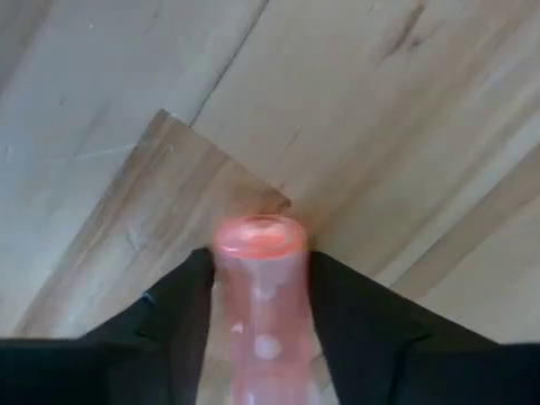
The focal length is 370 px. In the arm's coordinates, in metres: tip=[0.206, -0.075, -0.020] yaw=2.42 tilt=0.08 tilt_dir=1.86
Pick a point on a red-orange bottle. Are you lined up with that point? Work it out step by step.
Red-orange bottle: at (258, 294)
Spot straight below the gripper: (266, 269)
Error right in the picture ≈ -0.004 m
Error up in the picture ≈ 0.000 m
Picture right, in the arm's axes = (cos(yaw), sin(yaw)) = (cos(2.42), sin(2.42)) = (-0.751, 0.661)
Picture up, in the arm's axes = (-sin(yaw), cos(yaw)) = (-0.661, -0.751)
Move = error right · picture right + error up · picture up = -0.004 · (-0.751, 0.661) + 0.000 · (-0.661, -0.751) = (0.003, -0.003) m
New position = tip + move = (0.206, -0.075) + (0.003, -0.003) = (0.209, -0.078) m
Distance to move = √(0.003² + (-0.003)²) = 0.004 m
Lined up (within 0.02 m)? 0.004 < 0.02, so yes
